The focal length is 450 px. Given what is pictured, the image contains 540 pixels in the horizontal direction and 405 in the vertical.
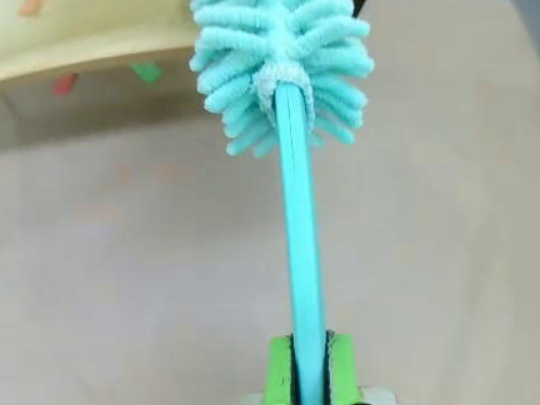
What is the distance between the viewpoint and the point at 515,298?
0.485 metres

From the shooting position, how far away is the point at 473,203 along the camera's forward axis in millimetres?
506

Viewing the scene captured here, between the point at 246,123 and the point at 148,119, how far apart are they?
33.2 centimetres

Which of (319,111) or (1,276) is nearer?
(319,111)

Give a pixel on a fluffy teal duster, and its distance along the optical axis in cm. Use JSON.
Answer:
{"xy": [275, 36], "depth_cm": 14.8}

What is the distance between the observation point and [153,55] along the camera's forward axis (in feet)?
1.037

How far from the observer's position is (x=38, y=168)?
1.436 feet

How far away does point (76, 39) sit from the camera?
30.7 centimetres

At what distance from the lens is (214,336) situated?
425 mm

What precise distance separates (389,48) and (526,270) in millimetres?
328

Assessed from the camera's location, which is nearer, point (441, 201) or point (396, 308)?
point (396, 308)

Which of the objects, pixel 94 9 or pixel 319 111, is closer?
pixel 319 111

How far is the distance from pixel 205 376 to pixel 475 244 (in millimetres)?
336

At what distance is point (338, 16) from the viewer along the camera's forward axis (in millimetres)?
149

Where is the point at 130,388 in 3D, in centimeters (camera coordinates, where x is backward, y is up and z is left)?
(-39.9, -17.7, 13.6)

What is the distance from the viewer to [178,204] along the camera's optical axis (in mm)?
452

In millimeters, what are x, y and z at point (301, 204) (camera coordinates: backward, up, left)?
(-140, -1, -10)

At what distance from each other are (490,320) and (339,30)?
44.4cm
